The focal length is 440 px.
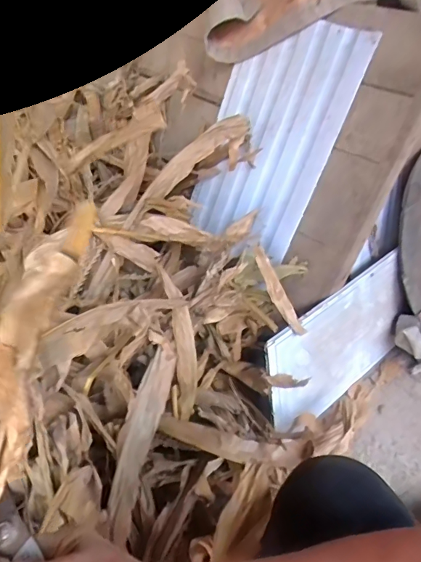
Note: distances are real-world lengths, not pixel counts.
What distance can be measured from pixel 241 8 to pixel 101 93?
17.56 inches

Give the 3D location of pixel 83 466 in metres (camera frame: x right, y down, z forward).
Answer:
(-0.188, 0.273, 0.643)

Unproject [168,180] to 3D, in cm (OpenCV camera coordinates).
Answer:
(-7.5, -17.7, 76.9)

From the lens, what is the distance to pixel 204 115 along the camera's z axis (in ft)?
3.55

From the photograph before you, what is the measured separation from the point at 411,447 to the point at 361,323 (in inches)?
12.22

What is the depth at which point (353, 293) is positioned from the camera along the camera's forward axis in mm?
953

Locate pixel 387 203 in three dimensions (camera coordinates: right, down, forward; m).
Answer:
(0.439, -0.191, 1.079)

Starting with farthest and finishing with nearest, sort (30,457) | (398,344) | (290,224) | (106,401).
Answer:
(398,344) → (290,224) → (106,401) → (30,457)

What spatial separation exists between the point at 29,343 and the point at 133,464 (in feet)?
1.70

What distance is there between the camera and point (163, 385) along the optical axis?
76.0cm

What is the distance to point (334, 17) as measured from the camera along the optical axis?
2.657 feet

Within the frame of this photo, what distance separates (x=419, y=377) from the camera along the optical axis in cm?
110.9

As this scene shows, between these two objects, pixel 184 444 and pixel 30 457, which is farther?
pixel 184 444

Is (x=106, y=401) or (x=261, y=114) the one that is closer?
(x=106, y=401)

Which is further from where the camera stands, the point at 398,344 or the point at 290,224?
the point at 398,344

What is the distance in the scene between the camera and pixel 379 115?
0.80 m

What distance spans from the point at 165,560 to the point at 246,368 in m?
0.36

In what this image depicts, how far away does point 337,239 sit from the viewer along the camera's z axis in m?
0.90

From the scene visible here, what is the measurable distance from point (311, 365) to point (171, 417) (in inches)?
12.09

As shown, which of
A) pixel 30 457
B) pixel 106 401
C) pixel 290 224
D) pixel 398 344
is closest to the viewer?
pixel 30 457

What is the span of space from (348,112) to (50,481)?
2.625 ft

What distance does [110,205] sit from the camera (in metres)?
0.82

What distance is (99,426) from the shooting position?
0.69 m
